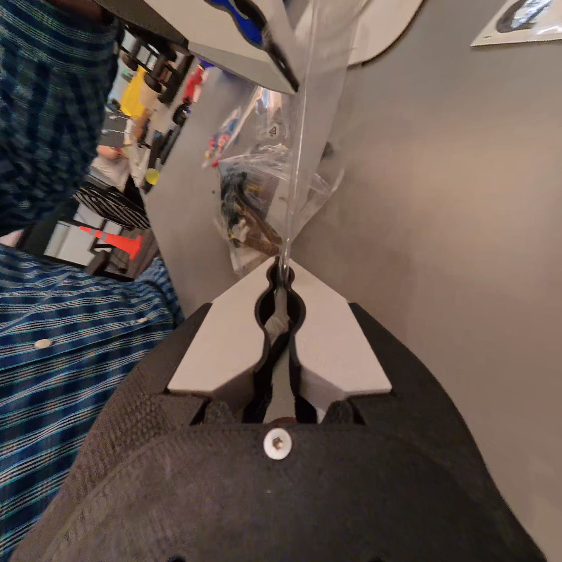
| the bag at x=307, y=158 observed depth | 116 millimetres |
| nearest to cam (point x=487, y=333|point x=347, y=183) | Point x=487, y=333 |
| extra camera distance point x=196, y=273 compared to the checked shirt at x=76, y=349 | 124 millimetres |
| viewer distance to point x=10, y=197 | 284 millimetres |
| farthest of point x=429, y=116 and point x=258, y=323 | Point x=429, y=116 |
